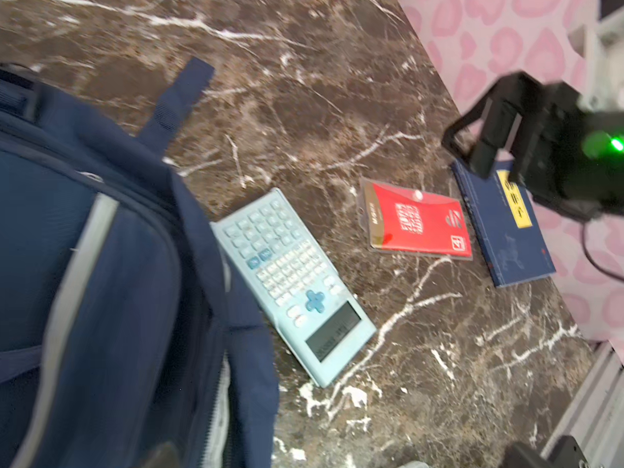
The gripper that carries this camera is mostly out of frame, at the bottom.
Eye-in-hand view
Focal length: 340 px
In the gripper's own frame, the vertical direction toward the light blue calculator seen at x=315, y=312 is down.
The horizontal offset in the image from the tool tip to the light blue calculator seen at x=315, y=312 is 18 millimetres to the left.
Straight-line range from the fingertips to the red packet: 350 millimetres.
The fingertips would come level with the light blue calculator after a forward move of 197 millimetres.
